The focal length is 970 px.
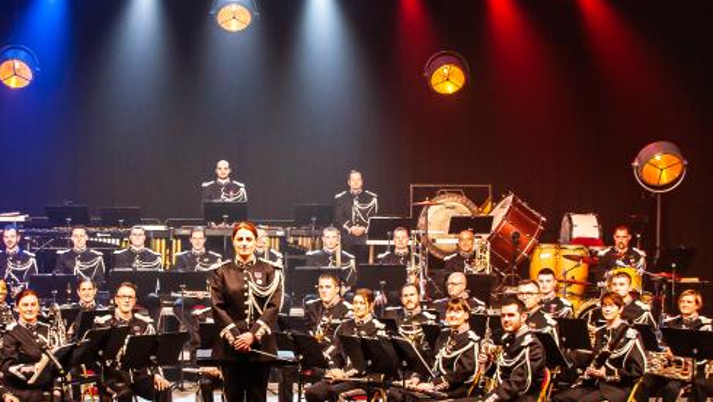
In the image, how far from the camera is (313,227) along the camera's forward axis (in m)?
14.6

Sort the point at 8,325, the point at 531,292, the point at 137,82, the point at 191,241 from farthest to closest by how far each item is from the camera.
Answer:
1. the point at 137,82
2. the point at 191,241
3. the point at 531,292
4. the point at 8,325

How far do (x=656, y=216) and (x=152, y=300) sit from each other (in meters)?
8.70

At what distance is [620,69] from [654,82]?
585 millimetres

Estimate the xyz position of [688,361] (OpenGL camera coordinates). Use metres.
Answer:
(3.47, -1.69, -10.55)

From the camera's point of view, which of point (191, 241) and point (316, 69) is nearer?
point (191, 241)

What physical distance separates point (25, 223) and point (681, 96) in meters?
11.0

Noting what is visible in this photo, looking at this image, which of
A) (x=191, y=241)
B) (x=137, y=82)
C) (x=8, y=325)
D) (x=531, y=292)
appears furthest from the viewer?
(x=137, y=82)

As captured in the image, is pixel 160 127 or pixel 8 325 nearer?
pixel 8 325

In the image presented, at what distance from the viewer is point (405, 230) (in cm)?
1379

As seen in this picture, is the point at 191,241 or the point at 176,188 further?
the point at 176,188

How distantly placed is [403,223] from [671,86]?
594 cm

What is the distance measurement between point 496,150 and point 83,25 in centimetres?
737

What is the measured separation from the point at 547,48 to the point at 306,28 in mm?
4122

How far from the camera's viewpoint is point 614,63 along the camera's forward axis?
1706 centimetres

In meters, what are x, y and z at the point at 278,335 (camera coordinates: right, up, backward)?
(-0.80, -1.39, -10.00)

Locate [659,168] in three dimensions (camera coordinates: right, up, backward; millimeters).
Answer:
(4679, 500, -15618)

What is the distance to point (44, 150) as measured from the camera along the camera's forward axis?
53.3 ft

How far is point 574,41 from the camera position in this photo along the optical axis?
670 inches

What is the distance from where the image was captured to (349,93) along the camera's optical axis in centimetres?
1694

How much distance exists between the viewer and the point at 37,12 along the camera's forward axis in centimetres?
1612

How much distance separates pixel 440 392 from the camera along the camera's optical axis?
877 centimetres

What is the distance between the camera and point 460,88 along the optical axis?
645 inches
